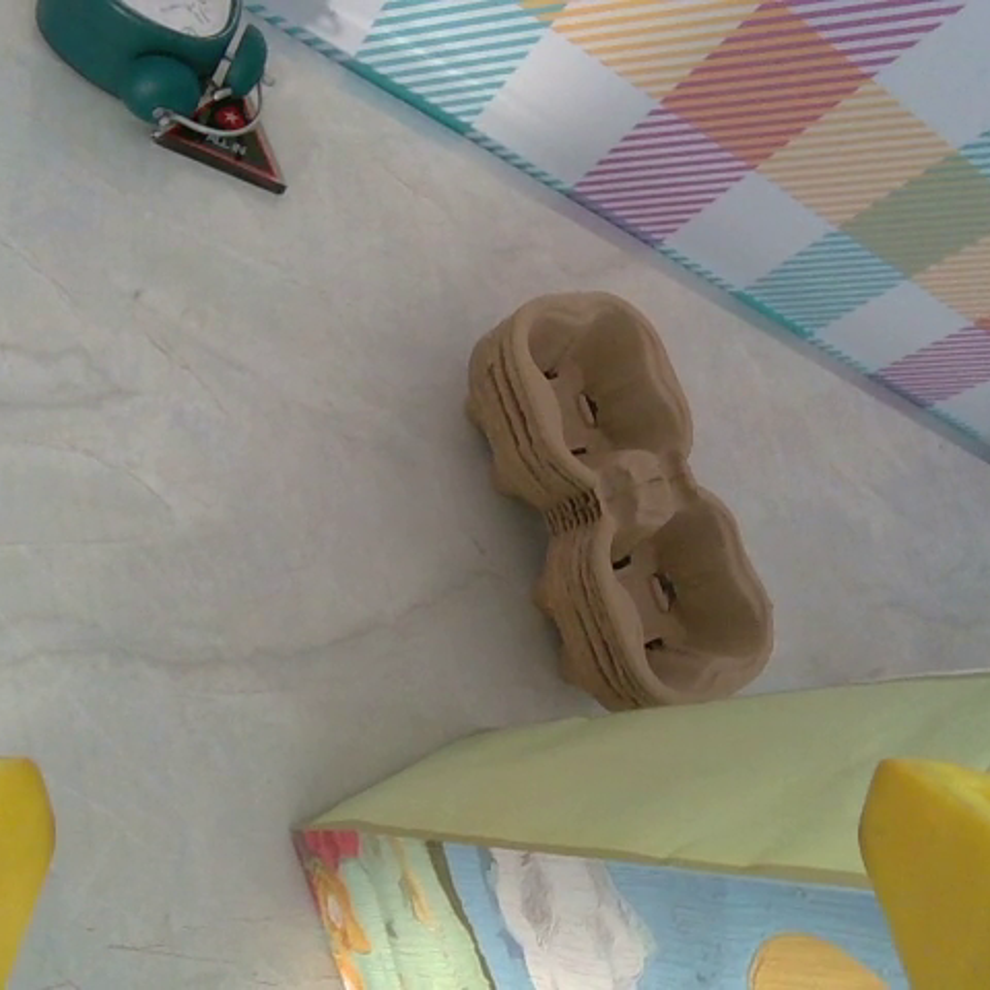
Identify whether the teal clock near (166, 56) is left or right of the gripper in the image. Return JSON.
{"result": "left"}

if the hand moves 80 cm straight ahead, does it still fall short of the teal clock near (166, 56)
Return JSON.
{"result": false}

